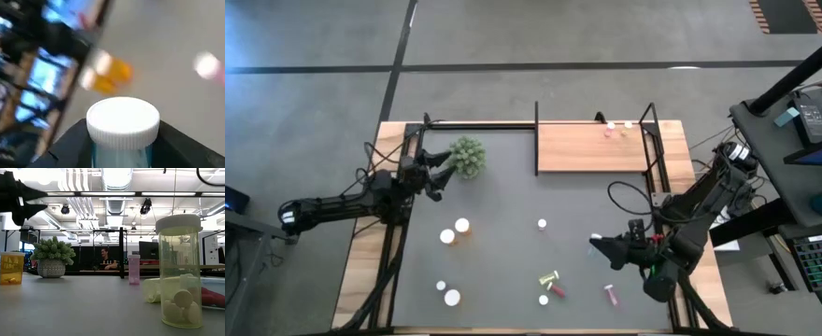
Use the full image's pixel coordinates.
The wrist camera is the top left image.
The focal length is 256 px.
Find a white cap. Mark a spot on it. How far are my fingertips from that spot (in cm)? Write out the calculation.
Where the fingertips would meet: pixel (126, 131), depth ≈ 10.9 cm
White cap: pixel (122, 123), depth ≈ 8.9 cm
Forward = object depth - fingertip depth = 8.9 - 10.9 = -2.0 cm
Right of the fingertips ≈ -0.3 cm
Down from the fingertips ≈ -0.6 cm
Distance = √(forward² + right² + down²) = √((-2.0)² + (-0.3)² + (-0.6)²) = 2.1 cm
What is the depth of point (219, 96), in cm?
33.7
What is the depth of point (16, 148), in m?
0.70
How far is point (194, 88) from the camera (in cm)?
37.9
